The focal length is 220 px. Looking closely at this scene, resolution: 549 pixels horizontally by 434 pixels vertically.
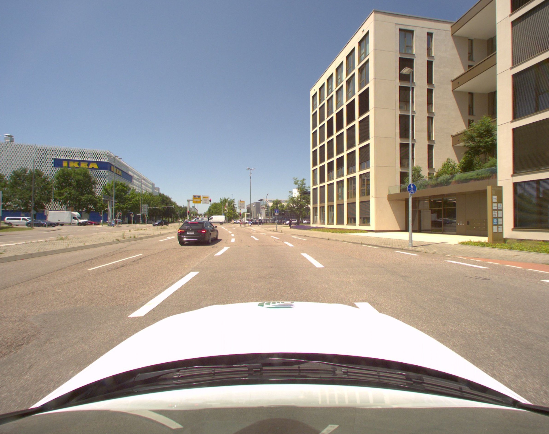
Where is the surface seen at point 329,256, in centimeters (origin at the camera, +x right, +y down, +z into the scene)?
(210, 152, 861)

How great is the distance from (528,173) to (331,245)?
520 inches

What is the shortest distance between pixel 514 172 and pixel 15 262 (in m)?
26.2

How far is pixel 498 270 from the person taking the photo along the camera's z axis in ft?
20.9

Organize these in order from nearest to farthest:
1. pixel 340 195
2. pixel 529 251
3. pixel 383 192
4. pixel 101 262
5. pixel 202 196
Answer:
1. pixel 101 262
2. pixel 529 251
3. pixel 383 192
4. pixel 340 195
5. pixel 202 196

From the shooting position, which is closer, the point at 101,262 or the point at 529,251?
the point at 101,262

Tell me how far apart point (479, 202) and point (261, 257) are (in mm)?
22117

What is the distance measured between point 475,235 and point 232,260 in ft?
73.3

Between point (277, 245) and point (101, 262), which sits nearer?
point (101, 262)

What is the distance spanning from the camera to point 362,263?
290 inches

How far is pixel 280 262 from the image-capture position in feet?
24.8

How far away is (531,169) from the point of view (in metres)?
14.1

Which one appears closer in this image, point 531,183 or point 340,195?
point 531,183

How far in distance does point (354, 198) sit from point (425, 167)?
29.4ft

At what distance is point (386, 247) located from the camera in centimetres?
1271

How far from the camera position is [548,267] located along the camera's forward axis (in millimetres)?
7076

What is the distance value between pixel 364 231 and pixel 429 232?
6846 millimetres

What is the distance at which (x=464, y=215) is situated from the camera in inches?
830

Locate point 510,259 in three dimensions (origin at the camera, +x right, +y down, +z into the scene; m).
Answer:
(9.35, 1.65, 8.88)

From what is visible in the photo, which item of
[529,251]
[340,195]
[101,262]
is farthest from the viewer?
[340,195]

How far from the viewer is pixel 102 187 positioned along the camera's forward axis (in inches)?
2979

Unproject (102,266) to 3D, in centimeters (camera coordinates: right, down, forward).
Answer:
(-555, 159, 712)

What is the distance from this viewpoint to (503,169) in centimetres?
1516
